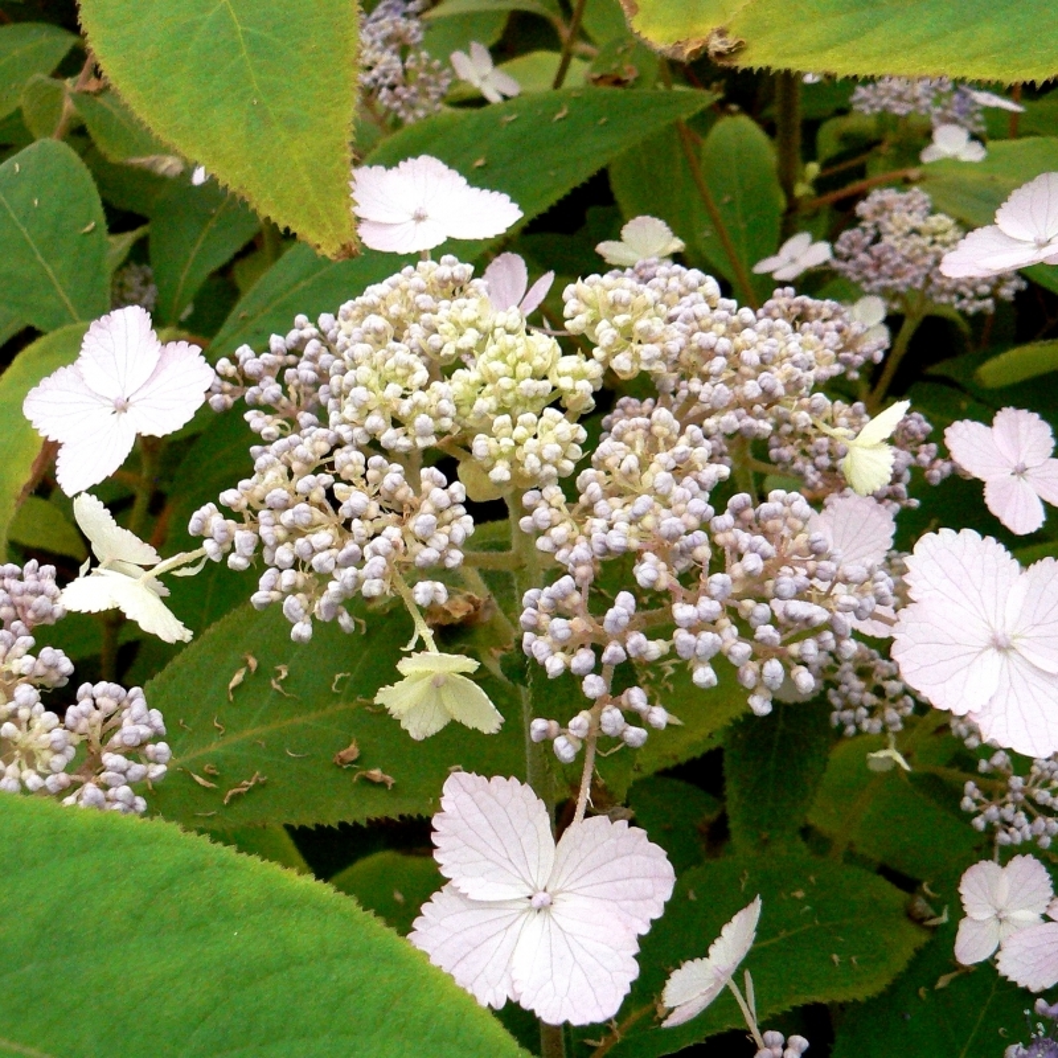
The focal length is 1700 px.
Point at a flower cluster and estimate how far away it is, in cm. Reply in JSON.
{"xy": [913, 254], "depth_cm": 36.4}
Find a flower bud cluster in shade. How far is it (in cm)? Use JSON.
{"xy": [397, 411], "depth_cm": 24.4}
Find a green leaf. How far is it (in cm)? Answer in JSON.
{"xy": [306, 728], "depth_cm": 27.9}
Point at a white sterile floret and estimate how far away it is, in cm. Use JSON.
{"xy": [538, 902], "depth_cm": 23.6}
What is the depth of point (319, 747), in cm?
27.8
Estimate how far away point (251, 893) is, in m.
0.200
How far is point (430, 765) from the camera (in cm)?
27.4
